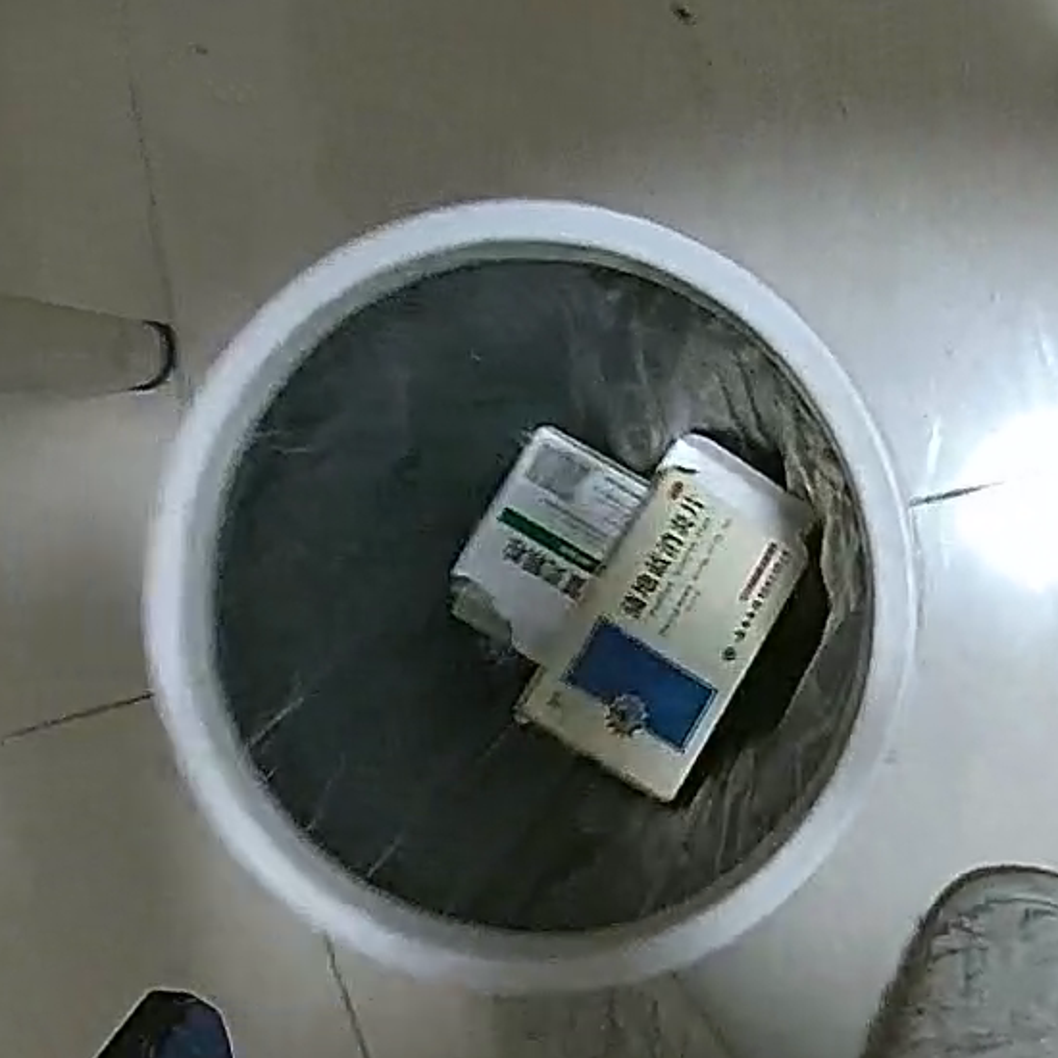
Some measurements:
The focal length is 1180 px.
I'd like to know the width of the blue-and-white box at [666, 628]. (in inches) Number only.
2.8

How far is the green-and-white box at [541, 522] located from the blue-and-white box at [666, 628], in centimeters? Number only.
6.6

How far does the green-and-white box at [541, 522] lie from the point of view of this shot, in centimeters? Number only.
45.5

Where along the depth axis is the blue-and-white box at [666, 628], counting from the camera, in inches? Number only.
17.4

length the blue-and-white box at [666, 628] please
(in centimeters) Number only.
12.6

